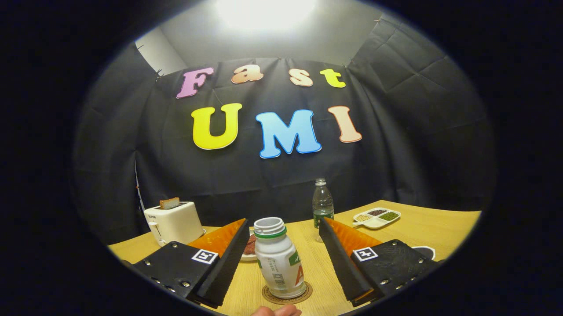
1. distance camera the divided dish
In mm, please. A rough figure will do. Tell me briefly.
Close to 395 millimetres.
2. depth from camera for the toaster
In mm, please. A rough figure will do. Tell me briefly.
I'd estimate 271 millimetres.
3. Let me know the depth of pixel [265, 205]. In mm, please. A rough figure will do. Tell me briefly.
The depth is 668 millimetres.
